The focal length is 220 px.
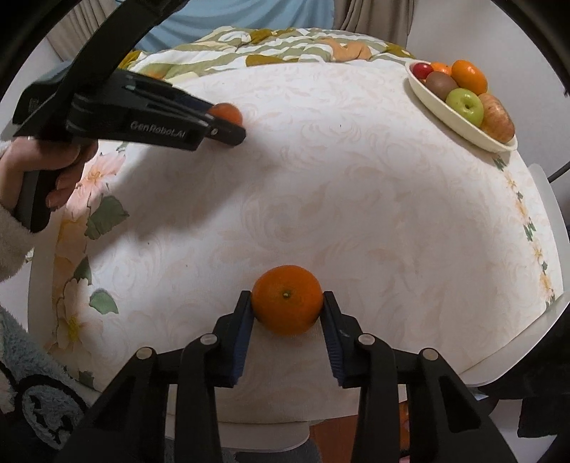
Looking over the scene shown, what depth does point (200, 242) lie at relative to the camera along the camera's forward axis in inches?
5.77

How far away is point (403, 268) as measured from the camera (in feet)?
0.439

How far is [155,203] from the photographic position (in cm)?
16.1

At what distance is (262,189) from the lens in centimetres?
15.9

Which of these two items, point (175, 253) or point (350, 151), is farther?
point (350, 151)

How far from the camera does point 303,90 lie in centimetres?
20.6

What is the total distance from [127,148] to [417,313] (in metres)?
0.329

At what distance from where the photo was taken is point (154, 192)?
0.165 meters

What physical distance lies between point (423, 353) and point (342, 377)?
0.033m

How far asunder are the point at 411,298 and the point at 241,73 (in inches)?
12.94

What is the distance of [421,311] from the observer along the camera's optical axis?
12.2 cm

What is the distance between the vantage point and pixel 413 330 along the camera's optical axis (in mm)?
118

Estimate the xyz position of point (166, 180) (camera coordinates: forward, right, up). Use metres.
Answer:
(0.169, -0.106, 0.057)

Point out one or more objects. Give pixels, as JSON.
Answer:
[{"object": "bowl", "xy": [463, 132]}]

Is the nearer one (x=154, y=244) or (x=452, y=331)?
(x=452, y=331)

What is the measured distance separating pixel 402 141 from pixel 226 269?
0.195 m

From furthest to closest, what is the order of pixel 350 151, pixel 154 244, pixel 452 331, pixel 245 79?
pixel 245 79
pixel 350 151
pixel 154 244
pixel 452 331

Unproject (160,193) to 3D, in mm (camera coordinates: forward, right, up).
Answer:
(164, -108, 43)
